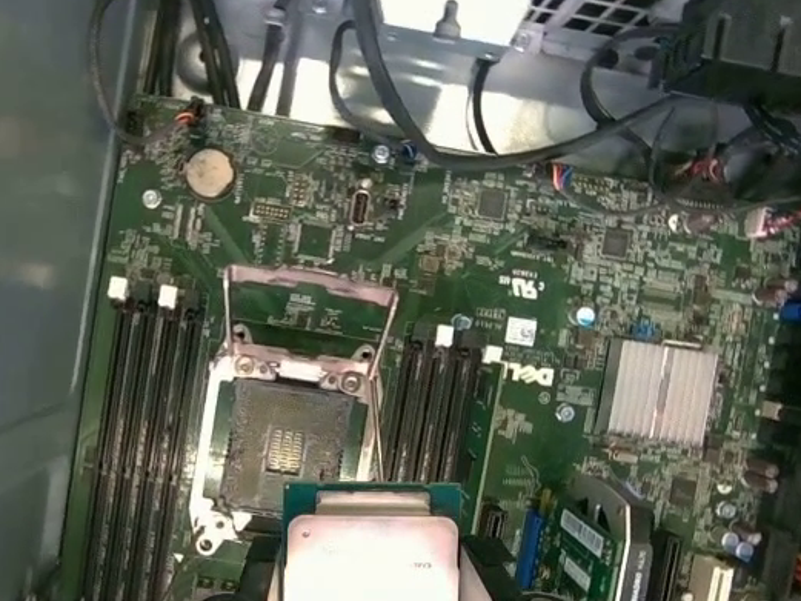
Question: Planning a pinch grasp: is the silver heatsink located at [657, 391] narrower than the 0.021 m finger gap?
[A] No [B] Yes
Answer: A

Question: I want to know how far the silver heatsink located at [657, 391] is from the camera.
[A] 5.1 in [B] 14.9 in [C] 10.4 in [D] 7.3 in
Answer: C

